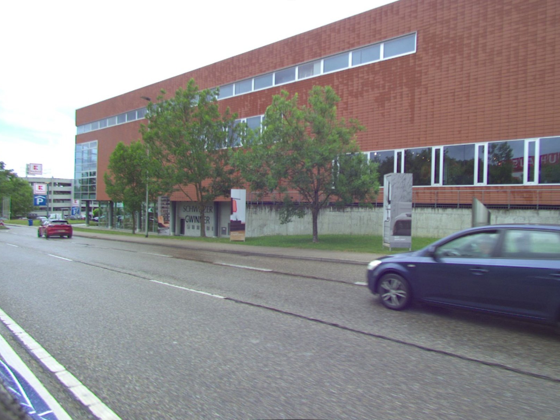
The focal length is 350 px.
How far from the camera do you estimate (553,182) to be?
21.9 m

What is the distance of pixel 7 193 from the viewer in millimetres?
57459

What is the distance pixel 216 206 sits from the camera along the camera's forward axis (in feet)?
122

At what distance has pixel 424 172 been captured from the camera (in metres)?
27.6

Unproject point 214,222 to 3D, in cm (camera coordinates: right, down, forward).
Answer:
(-691, 131, 3713)

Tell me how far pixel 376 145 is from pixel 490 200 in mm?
8126

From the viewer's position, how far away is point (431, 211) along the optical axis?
20.5m

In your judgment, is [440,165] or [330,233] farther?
[330,233]

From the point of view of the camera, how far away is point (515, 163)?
32.9 m

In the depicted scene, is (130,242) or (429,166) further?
(429,166)

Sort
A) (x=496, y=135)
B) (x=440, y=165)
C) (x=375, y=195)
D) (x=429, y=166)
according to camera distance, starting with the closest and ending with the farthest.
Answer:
(x=375, y=195)
(x=496, y=135)
(x=440, y=165)
(x=429, y=166)

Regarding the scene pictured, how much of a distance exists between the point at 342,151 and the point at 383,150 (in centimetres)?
782

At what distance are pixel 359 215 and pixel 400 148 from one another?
525 centimetres

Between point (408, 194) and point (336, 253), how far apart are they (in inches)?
149

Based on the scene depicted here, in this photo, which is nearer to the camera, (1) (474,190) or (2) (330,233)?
(1) (474,190)

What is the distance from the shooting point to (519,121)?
19208 mm

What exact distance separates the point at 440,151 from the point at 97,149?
4682cm

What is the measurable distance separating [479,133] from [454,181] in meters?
6.44

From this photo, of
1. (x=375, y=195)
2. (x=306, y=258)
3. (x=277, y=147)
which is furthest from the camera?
(x=277, y=147)

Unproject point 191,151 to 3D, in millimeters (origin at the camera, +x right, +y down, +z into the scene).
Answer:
(-6163, -3997, 24841)

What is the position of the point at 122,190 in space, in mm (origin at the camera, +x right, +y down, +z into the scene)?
(-14315, -1754, 32348)

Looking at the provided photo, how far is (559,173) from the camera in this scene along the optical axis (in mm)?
19689

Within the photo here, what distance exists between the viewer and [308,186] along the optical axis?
59.0 feet
